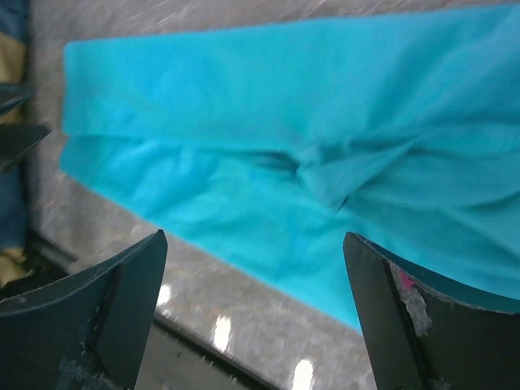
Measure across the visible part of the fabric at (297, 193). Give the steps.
Physical size ≈ 21.9 cm
Edge pixels: (285, 24), (306, 302)
Size in pixels = √((306 − 285)² + (302 − 24)²) = 279 px
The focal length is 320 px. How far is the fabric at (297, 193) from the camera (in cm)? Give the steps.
Distance from the camera = focal length × physical size / size in pixels = 320 × 21.9 / 279 = 25.1 cm
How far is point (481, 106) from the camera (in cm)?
16.8
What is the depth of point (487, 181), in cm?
16.9
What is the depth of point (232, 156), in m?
0.278
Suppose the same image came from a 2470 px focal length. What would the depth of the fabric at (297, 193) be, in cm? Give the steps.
Distance from the camera = focal length × physical size / size in pixels = 2470 × 21.9 / 279 = 193.9 cm
